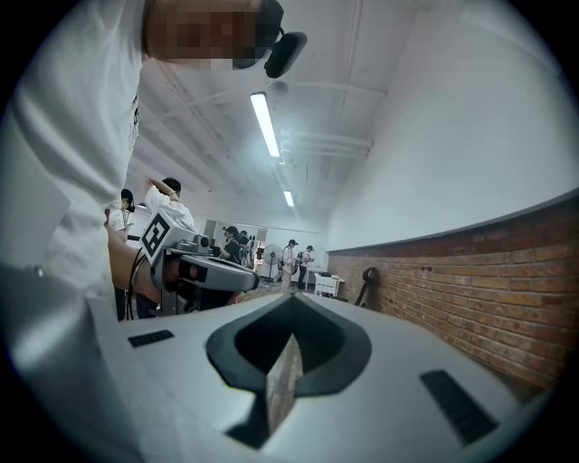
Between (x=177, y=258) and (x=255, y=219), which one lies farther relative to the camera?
(x=255, y=219)

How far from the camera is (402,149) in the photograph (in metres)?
0.928

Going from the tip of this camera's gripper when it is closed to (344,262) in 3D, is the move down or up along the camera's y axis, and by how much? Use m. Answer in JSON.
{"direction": "down", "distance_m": 0.709}

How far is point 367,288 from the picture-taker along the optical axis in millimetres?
1618

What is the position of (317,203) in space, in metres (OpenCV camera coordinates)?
(0.947, -0.896, 4.833)

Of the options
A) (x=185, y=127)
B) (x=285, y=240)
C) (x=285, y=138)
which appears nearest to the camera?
(x=285, y=138)

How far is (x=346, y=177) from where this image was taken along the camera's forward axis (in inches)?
116.43

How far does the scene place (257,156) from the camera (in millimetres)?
3104

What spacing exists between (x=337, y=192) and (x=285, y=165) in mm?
1910

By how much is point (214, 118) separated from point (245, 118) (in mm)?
631

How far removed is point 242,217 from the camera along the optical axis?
212.04 inches

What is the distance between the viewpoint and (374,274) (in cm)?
152.0

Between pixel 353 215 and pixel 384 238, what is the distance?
1.137 meters

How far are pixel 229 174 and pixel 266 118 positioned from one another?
319.1 centimetres

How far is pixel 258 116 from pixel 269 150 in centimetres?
68.3

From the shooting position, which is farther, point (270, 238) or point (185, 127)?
point (270, 238)

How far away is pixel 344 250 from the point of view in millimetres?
2982

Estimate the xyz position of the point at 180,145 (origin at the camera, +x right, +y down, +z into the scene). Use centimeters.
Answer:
(-299.6, -225.6, 274.1)

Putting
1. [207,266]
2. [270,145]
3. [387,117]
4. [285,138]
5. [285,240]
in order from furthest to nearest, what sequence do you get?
[285,240], [270,145], [285,138], [387,117], [207,266]

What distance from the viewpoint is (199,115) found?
1.776 metres

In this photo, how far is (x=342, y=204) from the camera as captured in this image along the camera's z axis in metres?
3.162

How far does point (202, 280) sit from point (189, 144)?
4.161 m

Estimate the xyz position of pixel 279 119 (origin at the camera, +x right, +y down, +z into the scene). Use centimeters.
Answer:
(-20.3, -175.6, 186.0)

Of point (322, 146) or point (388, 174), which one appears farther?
point (322, 146)

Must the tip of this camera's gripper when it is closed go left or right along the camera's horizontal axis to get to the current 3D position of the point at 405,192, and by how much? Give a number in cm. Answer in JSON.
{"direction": "right", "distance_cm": 94.9}

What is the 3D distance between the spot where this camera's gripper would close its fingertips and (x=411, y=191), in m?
1.248

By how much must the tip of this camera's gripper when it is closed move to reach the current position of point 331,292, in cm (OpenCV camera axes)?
(65.7, 99.0, 196.5)
